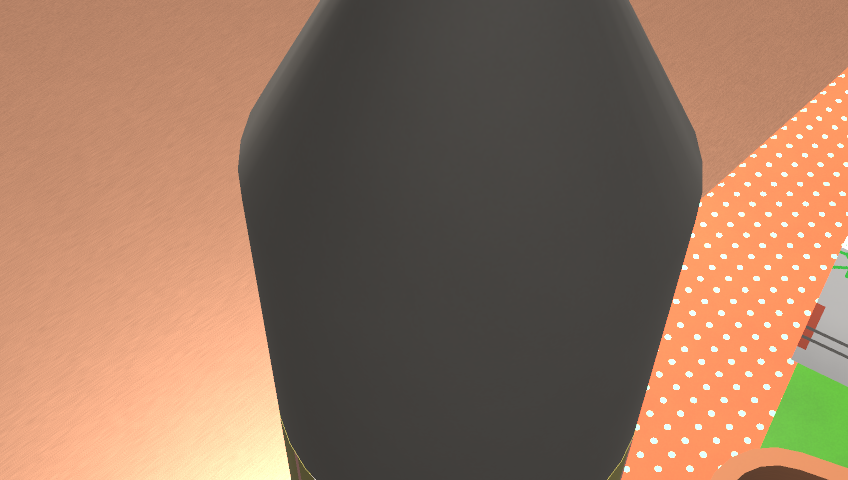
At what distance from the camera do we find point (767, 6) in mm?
1577

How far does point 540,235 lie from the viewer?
18.8 cm

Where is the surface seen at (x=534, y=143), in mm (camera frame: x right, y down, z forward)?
(17, -15, 182)

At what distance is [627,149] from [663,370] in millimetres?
289

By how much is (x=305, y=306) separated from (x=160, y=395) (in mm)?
1022

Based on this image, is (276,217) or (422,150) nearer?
(422,150)

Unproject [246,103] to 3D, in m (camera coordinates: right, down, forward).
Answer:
(-0.221, -0.170, 1.454)

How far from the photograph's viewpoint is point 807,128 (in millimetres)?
552

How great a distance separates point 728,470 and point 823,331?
71 mm

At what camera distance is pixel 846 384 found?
46.0cm

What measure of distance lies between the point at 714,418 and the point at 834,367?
52mm

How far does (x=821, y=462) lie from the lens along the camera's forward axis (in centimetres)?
41.9

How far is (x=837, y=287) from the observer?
427 millimetres

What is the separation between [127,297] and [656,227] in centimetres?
112.6

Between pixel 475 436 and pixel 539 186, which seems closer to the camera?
pixel 539 186

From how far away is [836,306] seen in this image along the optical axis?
43.4 cm

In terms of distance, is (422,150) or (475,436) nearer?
(422,150)

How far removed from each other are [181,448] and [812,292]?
79.3cm

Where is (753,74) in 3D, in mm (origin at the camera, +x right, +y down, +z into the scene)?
(422, -212, 1492)

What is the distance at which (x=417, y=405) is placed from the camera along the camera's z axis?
0.212 meters

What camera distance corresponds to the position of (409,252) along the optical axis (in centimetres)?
19.0
